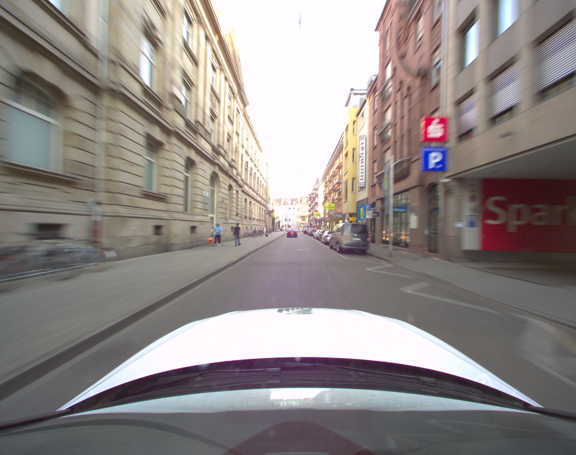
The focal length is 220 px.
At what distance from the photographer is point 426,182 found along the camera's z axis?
41.8ft

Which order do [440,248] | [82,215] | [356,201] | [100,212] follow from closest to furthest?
[82,215], [100,212], [440,248], [356,201]

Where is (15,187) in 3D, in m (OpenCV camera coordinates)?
(-7.59, -1.04, 5.91)

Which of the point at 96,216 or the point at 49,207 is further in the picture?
the point at 96,216

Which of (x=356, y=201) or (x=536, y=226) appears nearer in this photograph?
(x=536, y=226)

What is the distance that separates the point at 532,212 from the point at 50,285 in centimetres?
1807

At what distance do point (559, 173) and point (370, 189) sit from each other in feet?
44.1

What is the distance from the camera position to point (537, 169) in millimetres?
8879

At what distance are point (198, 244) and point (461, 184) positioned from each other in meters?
15.2

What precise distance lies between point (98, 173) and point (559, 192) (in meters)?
20.4

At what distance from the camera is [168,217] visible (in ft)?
37.7

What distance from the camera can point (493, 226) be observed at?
10.4 metres

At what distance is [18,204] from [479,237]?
17.2 m

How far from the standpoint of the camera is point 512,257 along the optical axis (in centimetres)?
1039

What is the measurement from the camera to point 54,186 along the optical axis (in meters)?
6.86

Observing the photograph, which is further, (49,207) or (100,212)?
(100,212)

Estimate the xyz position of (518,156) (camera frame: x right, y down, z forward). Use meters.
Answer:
(7.86, -2.39, 7.46)

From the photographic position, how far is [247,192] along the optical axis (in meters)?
32.6

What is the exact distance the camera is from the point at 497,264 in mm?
9680

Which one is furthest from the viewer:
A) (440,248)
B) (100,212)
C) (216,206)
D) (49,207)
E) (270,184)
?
(270,184)

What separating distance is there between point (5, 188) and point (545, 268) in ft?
61.4

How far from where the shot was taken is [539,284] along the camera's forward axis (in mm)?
6542

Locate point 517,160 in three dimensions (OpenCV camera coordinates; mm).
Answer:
(8160, -2356, 7801)
